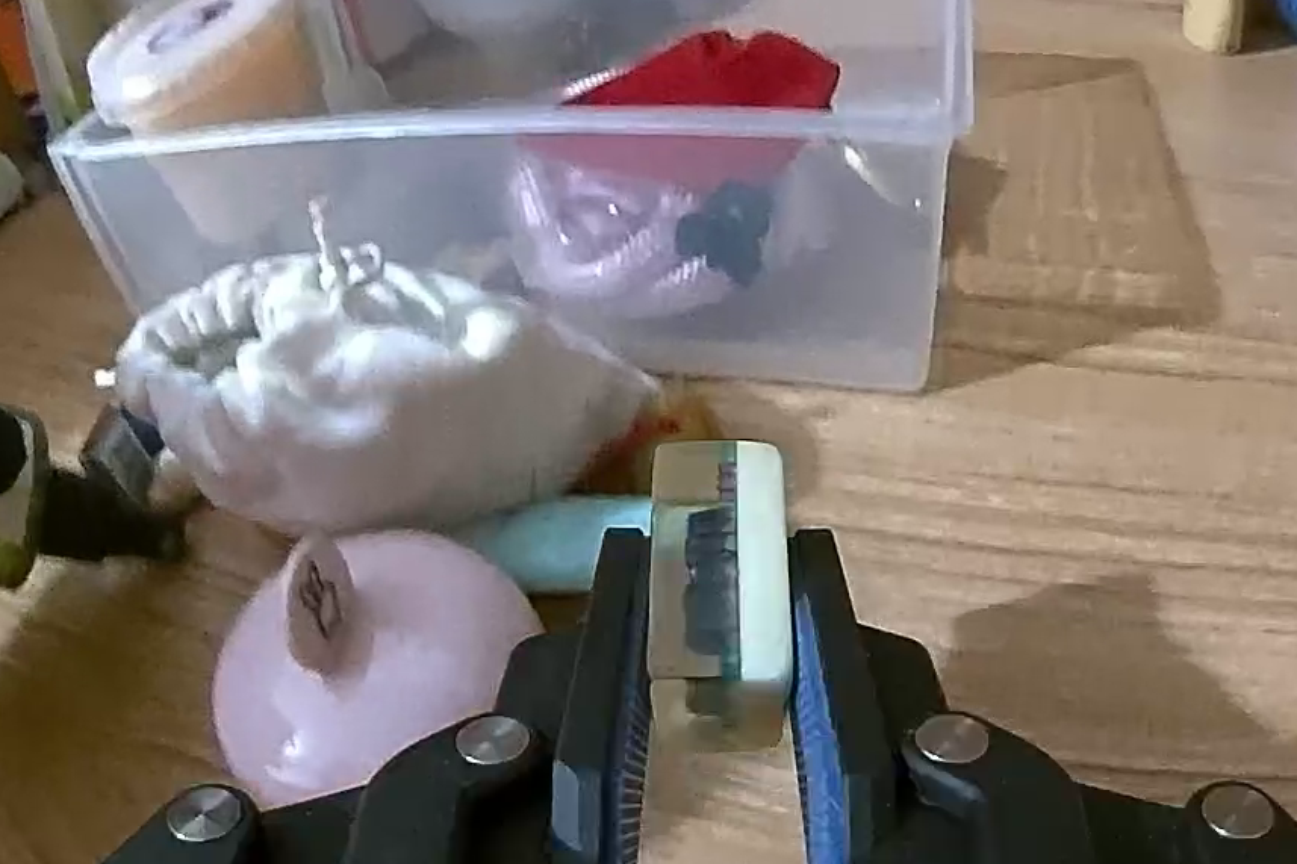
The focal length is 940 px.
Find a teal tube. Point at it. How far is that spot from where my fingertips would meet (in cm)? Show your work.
Where the fingertips would meet: at (716, 590), depth ≈ 12.9 cm
Teal tube: at (557, 536), depth ≈ 17.5 cm
Ahead = object depth - fingertip depth = 17.5 - 12.9 = 4.6 cm
Right of the fingertips ≈ -3.0 cm
Down from the fingertips ≈ 0.2 cm
Total distance = √(ahead² + right² + down²) = √(4.6² + (-3.0)² + 0.2²) = 5.5 cm
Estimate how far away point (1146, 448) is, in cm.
19.4
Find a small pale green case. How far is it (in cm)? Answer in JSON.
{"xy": [716, 596], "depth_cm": 10.4}
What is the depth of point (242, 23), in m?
0.217
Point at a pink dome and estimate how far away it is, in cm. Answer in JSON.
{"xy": [376, 672], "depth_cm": 12.9}
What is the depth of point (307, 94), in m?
0.243
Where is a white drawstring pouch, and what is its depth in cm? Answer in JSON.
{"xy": [376, 400], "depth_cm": 15.1}
